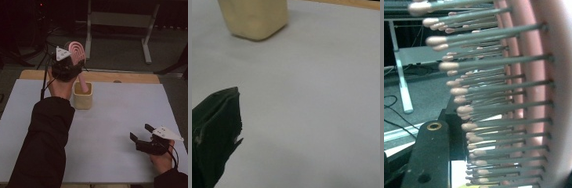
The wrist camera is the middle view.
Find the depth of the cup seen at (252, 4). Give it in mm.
286 mm
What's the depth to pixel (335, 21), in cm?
35.3 cm
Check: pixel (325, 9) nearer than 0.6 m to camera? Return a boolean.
true
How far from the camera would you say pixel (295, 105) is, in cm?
21.9 cm
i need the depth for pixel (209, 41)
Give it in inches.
14.0 in
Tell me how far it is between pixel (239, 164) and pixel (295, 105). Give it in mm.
77 mm
